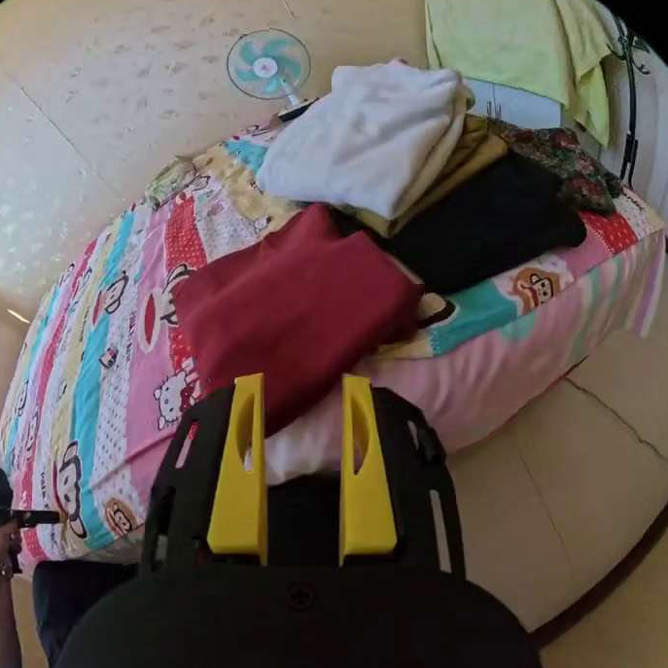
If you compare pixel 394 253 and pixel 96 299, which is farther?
pixel 96 299

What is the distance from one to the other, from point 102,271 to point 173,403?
37.73 inches

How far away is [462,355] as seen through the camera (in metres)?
0.277

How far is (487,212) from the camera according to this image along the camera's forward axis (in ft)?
1.006

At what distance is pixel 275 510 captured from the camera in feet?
0.821

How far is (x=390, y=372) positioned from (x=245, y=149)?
126.4 centimetres

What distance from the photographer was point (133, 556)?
0.911 ft

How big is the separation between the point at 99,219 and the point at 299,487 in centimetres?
196.0

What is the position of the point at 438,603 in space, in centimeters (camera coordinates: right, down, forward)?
(2.4, 5.2, 3.5)

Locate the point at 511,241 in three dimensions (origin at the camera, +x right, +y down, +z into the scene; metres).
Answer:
(0.217, -0.119, 0.291)

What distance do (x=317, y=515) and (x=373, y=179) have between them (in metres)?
0.389

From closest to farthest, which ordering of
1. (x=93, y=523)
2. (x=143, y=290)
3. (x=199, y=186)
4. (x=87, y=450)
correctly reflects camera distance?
(x=93, y=523)
(x=87, y=450)
(x=143, y=290)
(x=199, y=186)

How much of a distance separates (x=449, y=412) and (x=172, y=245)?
0.779 metres

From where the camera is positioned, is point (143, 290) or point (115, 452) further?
point (143, 290)

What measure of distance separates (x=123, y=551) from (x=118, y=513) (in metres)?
0.101

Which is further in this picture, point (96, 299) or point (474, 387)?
point (96, 299)

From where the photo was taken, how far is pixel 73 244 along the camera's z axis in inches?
48.58

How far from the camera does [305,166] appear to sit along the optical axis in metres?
0.380

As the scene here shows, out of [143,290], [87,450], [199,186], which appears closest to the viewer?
[87,450]

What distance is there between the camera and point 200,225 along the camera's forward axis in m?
0.676

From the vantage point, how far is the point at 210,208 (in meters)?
0.731

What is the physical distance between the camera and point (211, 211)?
71.2 centimetres

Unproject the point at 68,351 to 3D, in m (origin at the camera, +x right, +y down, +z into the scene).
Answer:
(-0.858, 0.012, 0.619)
